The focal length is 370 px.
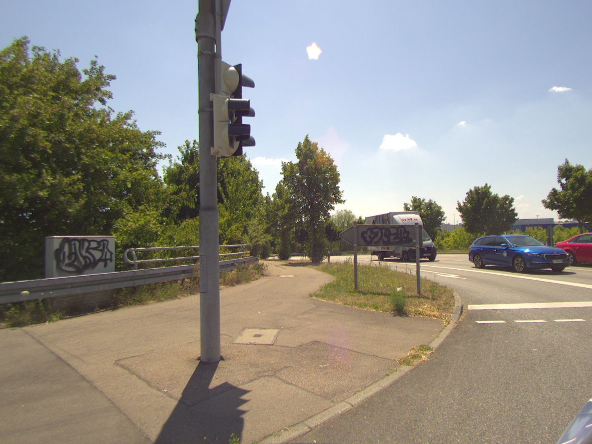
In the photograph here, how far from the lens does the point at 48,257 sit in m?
6.79

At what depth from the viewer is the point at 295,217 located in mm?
24629

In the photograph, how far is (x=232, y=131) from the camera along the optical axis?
3.99 metres

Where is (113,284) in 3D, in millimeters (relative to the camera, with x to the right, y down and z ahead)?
(-3487, 1141, 7120)

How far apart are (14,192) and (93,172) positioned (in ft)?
8.09

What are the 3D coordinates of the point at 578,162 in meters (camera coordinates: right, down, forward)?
(26.66, -5.35, 33.89)

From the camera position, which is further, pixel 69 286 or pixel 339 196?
pixel 339 196

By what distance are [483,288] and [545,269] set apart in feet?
20.9

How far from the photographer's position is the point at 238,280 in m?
10.6

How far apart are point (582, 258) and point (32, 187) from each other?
1894 centimetres

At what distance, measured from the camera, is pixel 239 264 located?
11.7 m

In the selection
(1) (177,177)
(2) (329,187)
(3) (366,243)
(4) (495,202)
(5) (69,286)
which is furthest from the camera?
(4) (495,202)

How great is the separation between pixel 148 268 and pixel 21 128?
354cm

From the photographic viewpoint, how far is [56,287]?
6379mm

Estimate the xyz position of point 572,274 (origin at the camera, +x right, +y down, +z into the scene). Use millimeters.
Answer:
(9348, 1703, 12154)

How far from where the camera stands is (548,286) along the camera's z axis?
373 inches

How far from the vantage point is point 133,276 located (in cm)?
758

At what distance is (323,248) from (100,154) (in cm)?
1721

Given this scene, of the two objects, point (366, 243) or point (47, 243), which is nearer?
point (47, 243)

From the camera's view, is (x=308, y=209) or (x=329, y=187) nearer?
(x=329, y=187)

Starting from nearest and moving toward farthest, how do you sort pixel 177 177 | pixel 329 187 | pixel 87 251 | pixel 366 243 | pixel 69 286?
pixel 69 286 → pixel 87 251 → pixel 366 243 → pixel 177 177 → pixel 329 187

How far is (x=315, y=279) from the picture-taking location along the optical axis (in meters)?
11.4

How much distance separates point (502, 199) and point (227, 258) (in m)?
45.3
